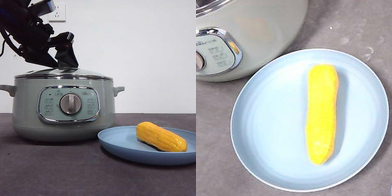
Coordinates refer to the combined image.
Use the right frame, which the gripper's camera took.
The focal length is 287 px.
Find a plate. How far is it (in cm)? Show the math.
Pixel: (273, 126)
Edges: (230, 120), (388, 120)
Size in the image = 388 − 230 = 158 px
Physical size ≈ 20.0 cm
Distance from the camera = focal length × physical size / size in the image = 287 × 20.0 / 158 = 36.3 cm
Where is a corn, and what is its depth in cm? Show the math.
Pixel: (321, 114)
Edges: (319, 164), (323, 64)
Size in the image = √((323 − 319)² + (164 − 64)²) = 100 px
Physical size ≈ 12.7 cm
Distance from the camera = focal length × physical size / size in the image = 287 × 12.7 / 100 = 36.4 cm
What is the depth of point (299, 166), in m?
0.352
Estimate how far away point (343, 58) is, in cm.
38.7
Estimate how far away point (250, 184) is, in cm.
36.2
